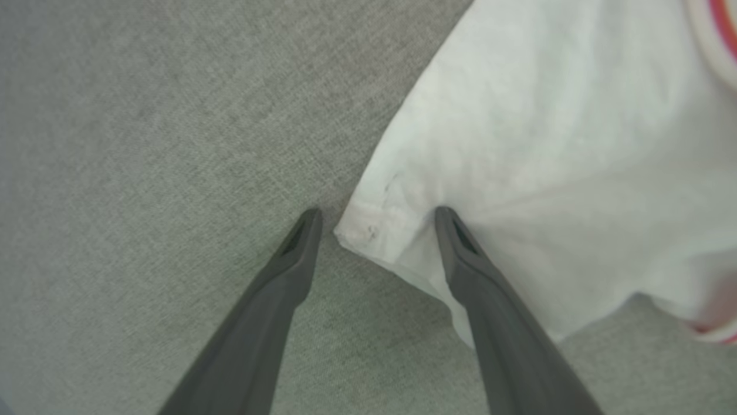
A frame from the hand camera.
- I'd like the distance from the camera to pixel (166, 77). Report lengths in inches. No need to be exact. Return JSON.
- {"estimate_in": 3}
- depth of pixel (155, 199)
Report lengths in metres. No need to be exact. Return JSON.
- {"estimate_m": 0.09}
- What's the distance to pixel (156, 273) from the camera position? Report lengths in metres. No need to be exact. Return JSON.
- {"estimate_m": 0.10}
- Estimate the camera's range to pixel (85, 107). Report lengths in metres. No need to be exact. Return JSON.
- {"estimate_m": 0.09}
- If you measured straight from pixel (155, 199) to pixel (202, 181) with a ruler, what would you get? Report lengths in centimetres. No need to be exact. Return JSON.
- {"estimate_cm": 2}
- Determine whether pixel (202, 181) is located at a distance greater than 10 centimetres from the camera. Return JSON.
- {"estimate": false}
